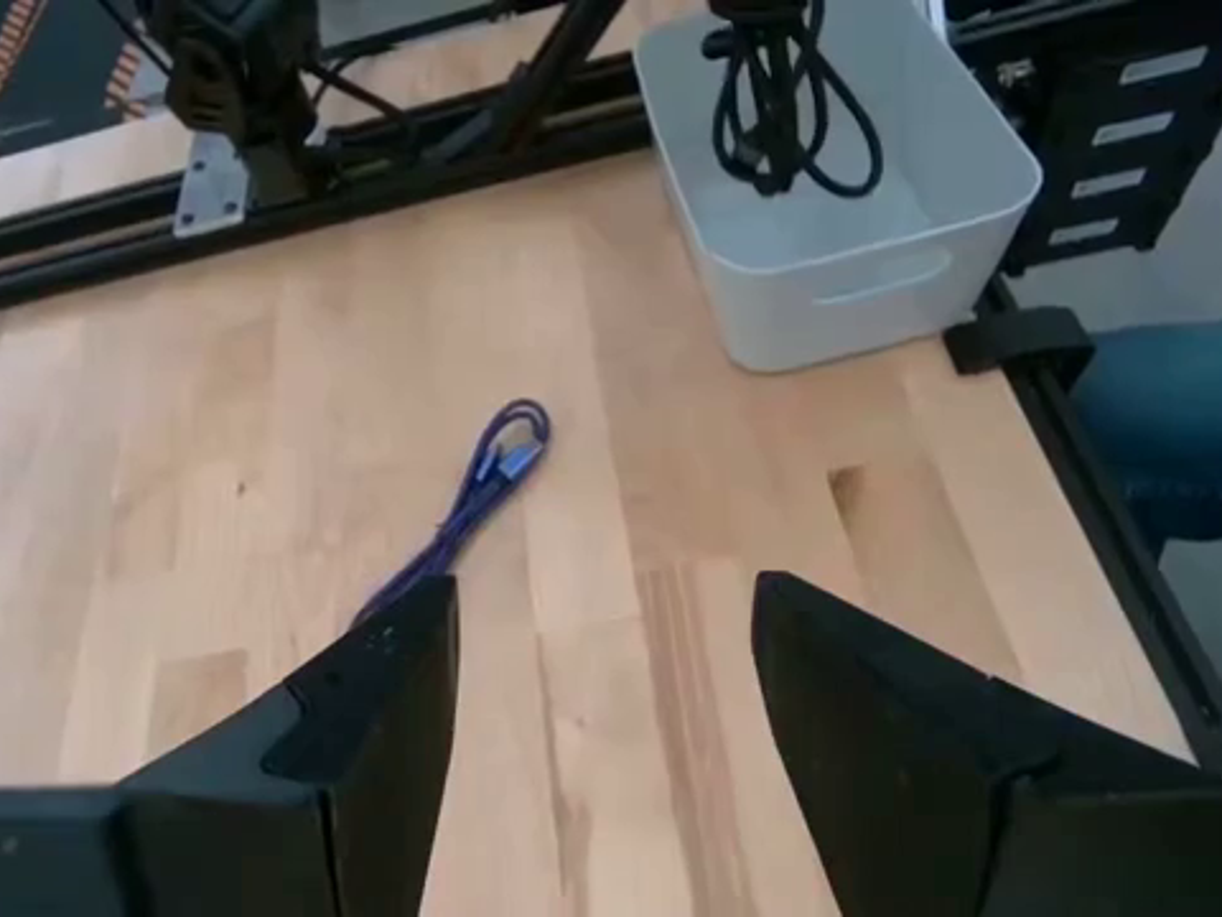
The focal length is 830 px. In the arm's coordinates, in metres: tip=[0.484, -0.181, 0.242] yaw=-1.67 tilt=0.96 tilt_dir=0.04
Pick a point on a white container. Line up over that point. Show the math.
White container: at (836, 276)
Spot straight below the gripper: (688, 878)
Offset right in the image ≈ 0.087 m
Offset up in the image ≈ 0.217 m
Image right, in the arm's axes = (cos(yaw), sin(yaw)) = (cos(-1.67), sin(-1.67)) = (-0.099, -0.995)
Image up, in the arm's axes = (-sin(yaw), cos(yaw)) = (0.995, -0.099)
Move = offset right · image right + offset up · image up = 0.087 · (-0.099, -0.995) + 0.217 · (0.995, -0.099) = (0.207, -0.108) m
Goal = tip + move = (0.484, -0.181) + (0.207, -0.108) = (0.691, -0.289) m
Distance to move = √(0.207² + (-0.108)²) = 0.233 m
Lined up already (within 0.02 m)? 0.233 ≥ 0.02, so no
